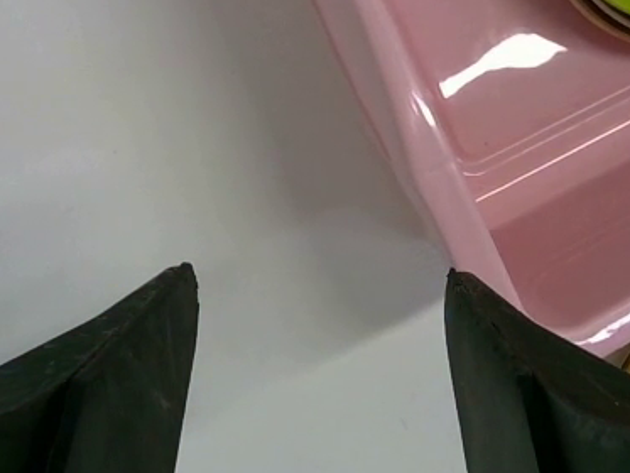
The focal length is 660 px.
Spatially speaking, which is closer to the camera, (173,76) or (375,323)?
(173,76)

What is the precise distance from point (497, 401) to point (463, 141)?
0.269 m

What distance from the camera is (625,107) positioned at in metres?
0.359

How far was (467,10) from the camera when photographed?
345 millimetres

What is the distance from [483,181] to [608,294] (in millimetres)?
135

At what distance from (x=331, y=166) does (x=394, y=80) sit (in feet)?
0.479

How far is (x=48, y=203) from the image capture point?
333 mm

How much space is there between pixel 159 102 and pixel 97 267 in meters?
0.089

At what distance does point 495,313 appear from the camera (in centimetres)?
11.2

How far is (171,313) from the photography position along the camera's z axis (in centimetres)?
12.9

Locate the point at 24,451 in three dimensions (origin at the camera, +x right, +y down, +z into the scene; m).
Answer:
(-0.030, 0.022, 0.072)

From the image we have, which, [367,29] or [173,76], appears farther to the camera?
[173,76]

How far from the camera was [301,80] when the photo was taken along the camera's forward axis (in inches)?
13.42

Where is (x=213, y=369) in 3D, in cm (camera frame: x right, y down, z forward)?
(-5.2, 6.8, 35.0)

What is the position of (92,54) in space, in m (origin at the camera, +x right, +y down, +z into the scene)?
(-0.110, -0.090, 0.328)

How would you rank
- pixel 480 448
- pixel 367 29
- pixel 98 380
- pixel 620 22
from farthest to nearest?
pixel 620 22 → pixel 367 29 → pixel 480 448 → pixel 98 380

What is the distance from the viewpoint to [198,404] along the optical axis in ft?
1.152

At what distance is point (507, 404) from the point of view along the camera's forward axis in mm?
93

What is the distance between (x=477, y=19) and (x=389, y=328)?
17.3 cm

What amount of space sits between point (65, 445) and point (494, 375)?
0.060m

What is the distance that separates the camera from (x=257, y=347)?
1.154 ft

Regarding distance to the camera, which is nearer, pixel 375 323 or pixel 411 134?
pixel 411 134

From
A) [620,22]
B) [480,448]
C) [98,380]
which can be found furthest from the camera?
[620,22]
